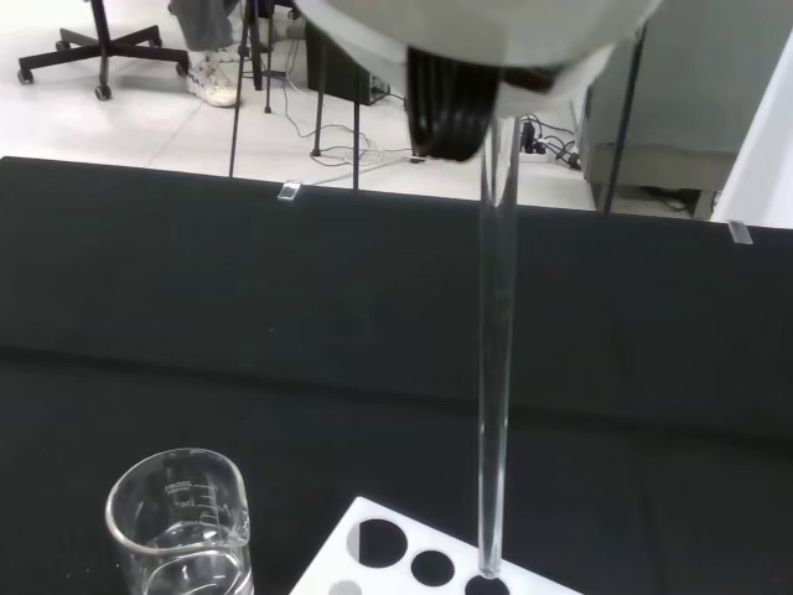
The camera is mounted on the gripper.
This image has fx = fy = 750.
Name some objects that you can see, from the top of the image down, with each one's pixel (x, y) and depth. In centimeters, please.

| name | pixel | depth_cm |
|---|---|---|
| black office chair | [72, 46] | 319.5 |
| white sneaker | [227, 55] | 292.9 |
| white sneaker | [206, 79] | 287.8 |
| glass beaker | [179, 520] | 43.5 |

